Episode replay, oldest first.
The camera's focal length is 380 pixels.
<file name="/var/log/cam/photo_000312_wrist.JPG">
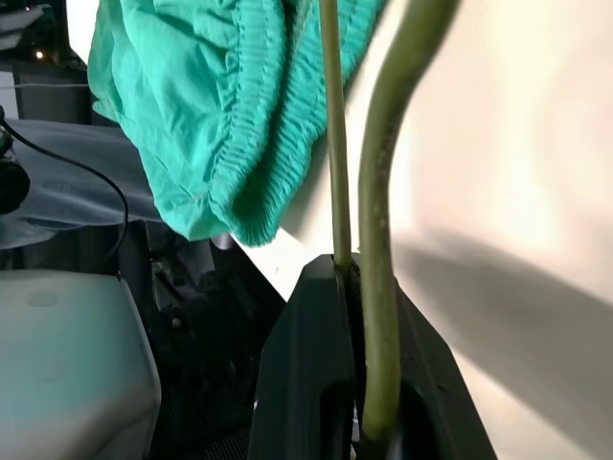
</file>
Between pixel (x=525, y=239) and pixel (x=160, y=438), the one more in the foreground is pixel (x=525, y=239).
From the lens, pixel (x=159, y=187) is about 227 mm away.
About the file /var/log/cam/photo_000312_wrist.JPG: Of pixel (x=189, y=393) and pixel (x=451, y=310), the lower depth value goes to pixel (x=451, y=310).
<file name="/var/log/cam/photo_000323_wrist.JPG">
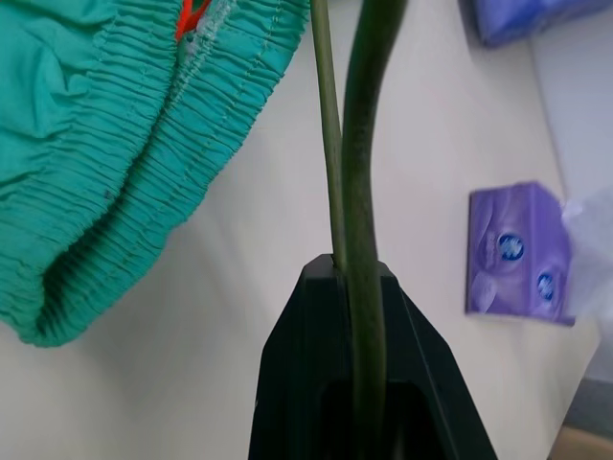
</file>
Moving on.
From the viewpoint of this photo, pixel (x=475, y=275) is 340 mm away.
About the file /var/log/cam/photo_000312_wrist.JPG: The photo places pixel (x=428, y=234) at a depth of 107 mm.
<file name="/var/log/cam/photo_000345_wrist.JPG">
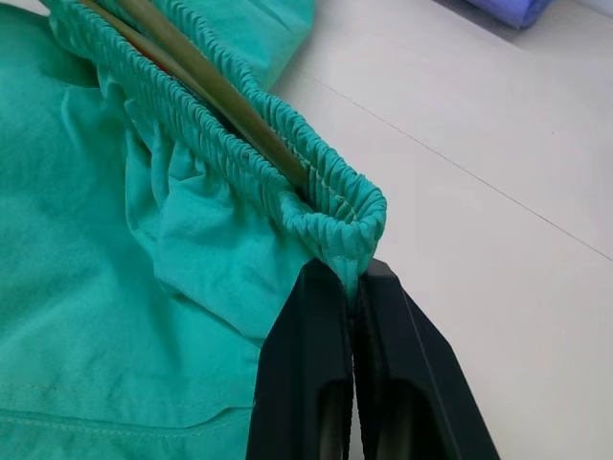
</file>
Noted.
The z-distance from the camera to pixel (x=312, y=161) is 91 mm.
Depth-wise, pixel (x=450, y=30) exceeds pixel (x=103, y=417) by 264 mm.
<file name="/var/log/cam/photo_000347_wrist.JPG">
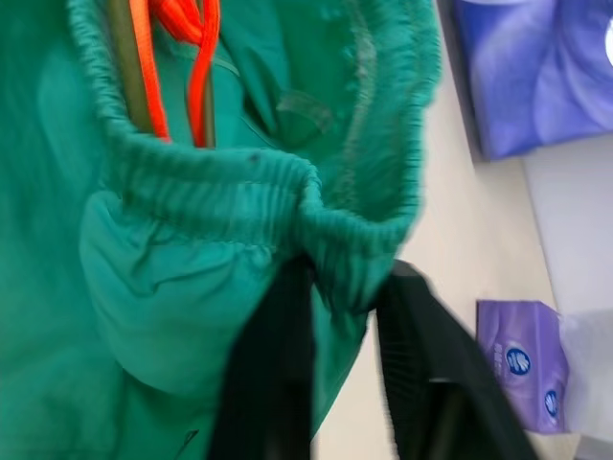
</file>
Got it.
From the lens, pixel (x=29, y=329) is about 115 mm away.
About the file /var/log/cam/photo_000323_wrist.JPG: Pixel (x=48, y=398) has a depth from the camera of 138 mm.
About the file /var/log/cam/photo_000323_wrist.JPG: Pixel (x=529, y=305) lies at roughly 301 mm from the camera.
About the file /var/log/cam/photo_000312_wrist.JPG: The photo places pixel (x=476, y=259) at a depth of 97 mm.
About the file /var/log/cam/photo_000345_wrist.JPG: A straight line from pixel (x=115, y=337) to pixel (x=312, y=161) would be 83 mm long.
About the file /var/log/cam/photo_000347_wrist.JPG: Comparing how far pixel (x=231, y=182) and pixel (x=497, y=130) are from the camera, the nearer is pixel (x=231, y=182).
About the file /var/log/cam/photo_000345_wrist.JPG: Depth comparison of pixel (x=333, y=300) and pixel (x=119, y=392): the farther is pixel (x=119, y=392).
